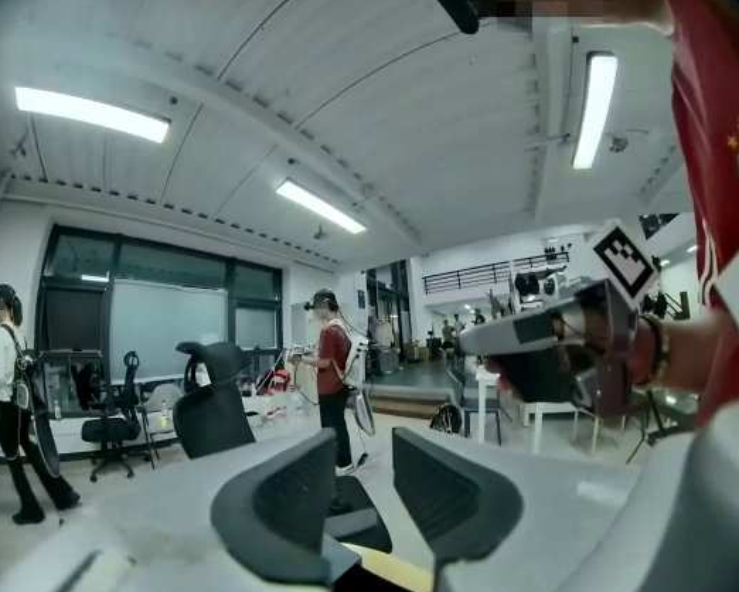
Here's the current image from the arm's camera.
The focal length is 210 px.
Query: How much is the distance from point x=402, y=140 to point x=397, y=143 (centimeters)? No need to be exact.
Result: Around 6 centimeters.
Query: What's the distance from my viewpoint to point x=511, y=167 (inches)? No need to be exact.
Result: Its depth is about 79 inches.
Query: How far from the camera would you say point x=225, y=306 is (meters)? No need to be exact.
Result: Somewhere near 2.87 meters.
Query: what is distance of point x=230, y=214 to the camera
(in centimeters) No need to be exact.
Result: Roughly 246 centimeters.
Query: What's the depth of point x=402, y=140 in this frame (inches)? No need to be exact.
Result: That's 69 inches.
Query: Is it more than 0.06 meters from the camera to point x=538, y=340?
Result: Yes.
